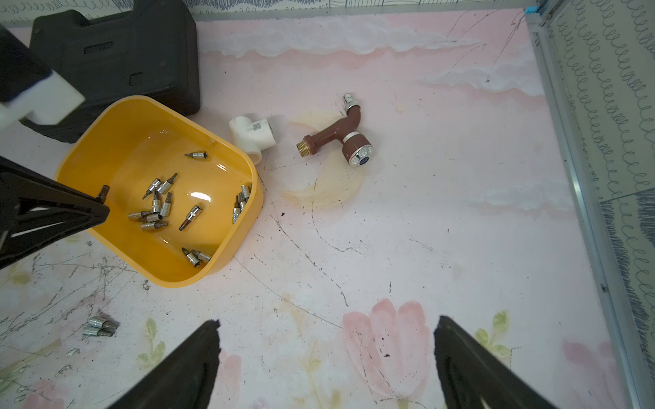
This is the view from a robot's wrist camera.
**Question:** Please indicate whether the gripper jaws are to the right or left of the black tool case located at (130,53) in the image.
**Answer:** Right

**Question:** Are the robot's fingers to the right of the brown tap? True or false?
**Answer:** False

**Question:** Measured from the brown tap, is the black tool case located at (130,53) up or down in the camera frame?
**Answer:** Up

